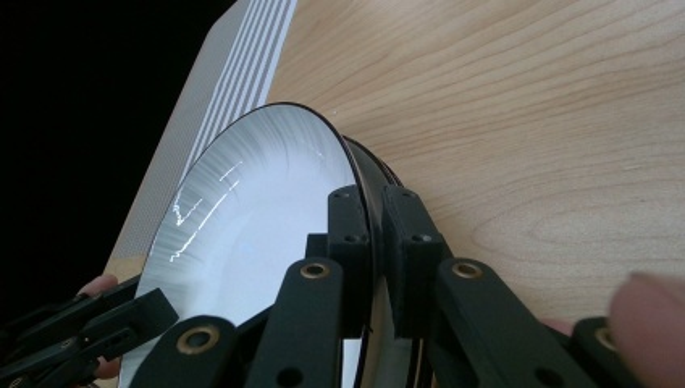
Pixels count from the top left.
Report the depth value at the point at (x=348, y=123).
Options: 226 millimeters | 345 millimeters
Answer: 226 millimeters
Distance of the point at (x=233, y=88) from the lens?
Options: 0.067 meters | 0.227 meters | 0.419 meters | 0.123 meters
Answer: 0.419 meters
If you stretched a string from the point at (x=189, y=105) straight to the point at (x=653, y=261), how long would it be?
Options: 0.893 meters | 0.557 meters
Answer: 0.557 meters
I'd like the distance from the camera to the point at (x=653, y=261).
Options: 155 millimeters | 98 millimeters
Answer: 98 millimeters
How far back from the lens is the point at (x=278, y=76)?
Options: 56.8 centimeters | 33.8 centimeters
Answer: 33.8 centimeters
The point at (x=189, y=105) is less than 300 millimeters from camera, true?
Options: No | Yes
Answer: No
